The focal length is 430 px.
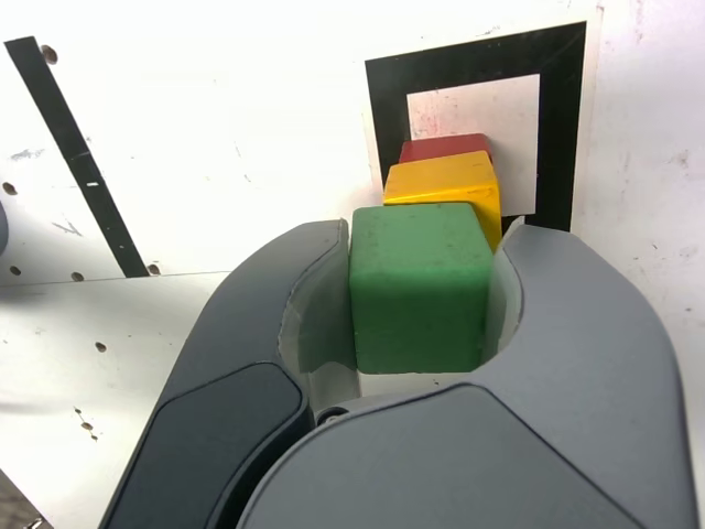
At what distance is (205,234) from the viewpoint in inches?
10.66

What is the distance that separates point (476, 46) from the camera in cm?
19.5

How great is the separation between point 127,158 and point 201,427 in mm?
233

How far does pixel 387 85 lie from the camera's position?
0.209 meters

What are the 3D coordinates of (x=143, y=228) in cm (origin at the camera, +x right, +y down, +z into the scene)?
(-13.3, -2.4, 27.7)

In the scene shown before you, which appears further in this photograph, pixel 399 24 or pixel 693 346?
pixel 693 346

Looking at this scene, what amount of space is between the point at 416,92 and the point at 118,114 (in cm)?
16.5

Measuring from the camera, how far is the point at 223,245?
0.896ft

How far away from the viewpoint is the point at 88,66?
8.97 inches

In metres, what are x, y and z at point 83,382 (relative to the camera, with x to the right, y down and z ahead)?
(-0.232, 0.103, 0.371)

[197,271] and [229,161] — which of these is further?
[197,271]

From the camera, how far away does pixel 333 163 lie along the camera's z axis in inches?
9.21

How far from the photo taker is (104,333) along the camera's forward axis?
334mm

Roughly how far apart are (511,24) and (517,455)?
0.194 m

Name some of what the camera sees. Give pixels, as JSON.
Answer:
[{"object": "green block", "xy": [421, 287]}]

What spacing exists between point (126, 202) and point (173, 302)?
0.253 feet

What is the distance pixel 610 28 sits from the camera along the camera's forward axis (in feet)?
0.600

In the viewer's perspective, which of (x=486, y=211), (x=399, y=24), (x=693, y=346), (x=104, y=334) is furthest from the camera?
(x=104, y=334)
